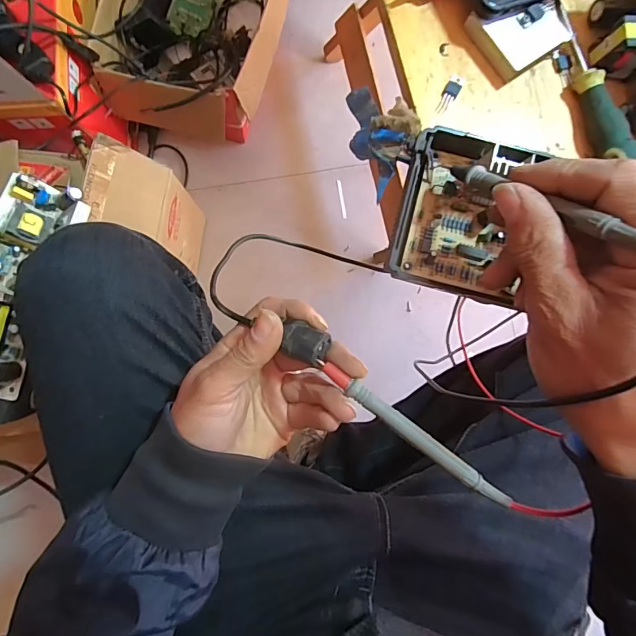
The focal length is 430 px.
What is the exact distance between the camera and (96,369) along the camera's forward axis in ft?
0.993

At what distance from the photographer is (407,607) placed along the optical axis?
0.405 meters

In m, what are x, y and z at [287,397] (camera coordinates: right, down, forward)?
(-0.023, 0.053, 0.304)

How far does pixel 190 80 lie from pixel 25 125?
291mm

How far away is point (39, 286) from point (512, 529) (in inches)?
17.67

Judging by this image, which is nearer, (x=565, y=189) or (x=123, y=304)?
(x=565, y=189)

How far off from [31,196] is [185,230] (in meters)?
0.278

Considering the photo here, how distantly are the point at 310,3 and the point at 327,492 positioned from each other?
94.0 cm

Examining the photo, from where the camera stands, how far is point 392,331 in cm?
85.6

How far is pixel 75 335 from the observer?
0.298 metres

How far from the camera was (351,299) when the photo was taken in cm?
85.3

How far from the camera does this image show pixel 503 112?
0.971 ft

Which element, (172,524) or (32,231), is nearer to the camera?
(172,524)

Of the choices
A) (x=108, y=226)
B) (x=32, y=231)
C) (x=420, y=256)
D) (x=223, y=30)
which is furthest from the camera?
(x=223, y=30)

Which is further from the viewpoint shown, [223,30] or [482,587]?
[223,30]

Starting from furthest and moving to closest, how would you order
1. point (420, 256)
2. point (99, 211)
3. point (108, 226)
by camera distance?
1. point (99, 211)
2. point (108, 226)
3. point (420, 256)

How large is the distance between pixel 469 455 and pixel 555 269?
12.55 inches

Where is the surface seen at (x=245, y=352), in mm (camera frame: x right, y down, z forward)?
(-47, 20, 270)

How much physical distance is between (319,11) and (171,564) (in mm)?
1008

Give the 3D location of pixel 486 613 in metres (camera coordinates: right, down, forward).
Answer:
(0.143, 0.251, 0.407)

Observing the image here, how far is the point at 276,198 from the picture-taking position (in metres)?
0.815

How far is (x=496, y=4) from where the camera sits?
0.883ft

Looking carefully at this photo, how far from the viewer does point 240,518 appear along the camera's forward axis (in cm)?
35.7
